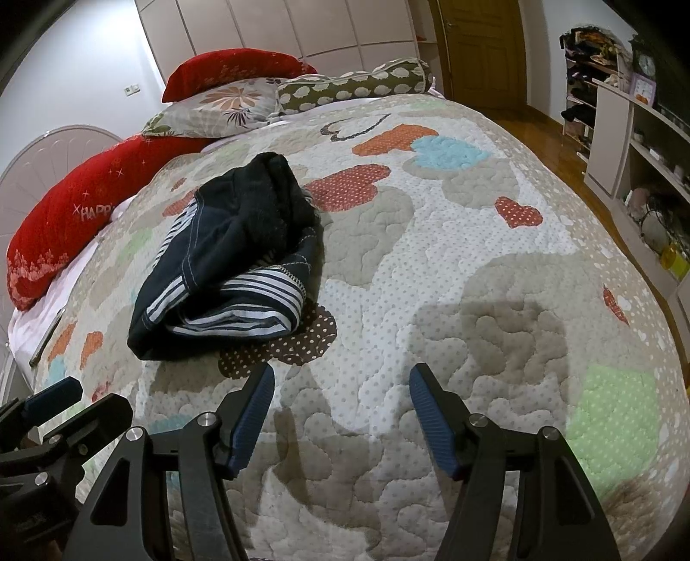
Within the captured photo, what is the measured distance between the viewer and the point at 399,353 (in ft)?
0.434

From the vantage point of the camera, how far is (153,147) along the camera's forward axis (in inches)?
21.61

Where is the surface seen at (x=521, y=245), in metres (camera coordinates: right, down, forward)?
(0.131, -0.038, 0.157)

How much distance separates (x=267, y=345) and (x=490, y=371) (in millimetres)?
127

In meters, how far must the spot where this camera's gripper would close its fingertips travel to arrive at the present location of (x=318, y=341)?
0.026

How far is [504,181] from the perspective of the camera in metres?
0.206

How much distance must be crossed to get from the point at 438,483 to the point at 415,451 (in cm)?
2.0

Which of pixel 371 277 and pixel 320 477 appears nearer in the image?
pixel 320 477

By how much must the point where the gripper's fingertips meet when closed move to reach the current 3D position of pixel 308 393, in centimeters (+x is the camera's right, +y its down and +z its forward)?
(-1.7, 1.2, -0.1)

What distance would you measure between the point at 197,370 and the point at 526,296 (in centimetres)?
21.7

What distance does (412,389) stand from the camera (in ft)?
0.368

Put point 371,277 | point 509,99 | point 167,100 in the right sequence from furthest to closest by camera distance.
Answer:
point 509,99
point 167,100
point 371,277

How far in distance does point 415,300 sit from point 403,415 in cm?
6.7

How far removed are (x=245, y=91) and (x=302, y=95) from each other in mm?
241

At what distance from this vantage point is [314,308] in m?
0.165

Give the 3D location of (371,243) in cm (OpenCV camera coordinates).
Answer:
(2.3, -4.0, 19.0)

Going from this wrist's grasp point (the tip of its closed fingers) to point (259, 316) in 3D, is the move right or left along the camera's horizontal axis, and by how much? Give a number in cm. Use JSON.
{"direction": "left", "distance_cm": 4.6}

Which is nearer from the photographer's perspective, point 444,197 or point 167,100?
point 444,197

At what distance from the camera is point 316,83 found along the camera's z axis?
52.0 centimetres

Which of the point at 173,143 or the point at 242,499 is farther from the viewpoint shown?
the point at 173,143

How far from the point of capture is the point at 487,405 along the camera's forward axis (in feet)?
0.351

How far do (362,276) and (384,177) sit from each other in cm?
13.1

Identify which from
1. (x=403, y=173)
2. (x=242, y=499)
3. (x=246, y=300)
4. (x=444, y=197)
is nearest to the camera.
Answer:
(x=242, y=499)

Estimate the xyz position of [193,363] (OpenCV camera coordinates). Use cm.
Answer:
(-10.1, 4.5, 15.9)

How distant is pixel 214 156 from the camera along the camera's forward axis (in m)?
0.467

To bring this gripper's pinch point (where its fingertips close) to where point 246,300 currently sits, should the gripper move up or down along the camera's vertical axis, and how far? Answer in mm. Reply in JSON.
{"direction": "up", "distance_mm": 35}

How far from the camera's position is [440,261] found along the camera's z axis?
0.540 ft
